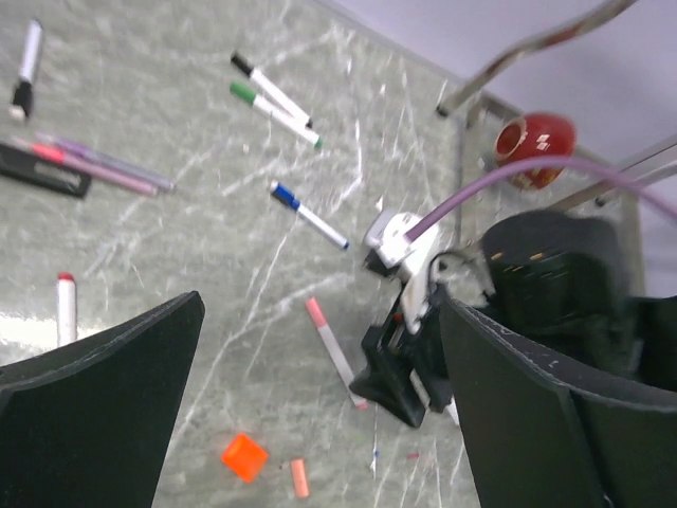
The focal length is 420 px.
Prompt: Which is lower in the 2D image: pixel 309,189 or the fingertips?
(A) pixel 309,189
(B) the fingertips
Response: B

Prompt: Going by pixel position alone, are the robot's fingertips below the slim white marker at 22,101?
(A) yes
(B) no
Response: A

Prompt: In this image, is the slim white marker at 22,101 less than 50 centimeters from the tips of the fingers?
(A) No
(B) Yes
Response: B

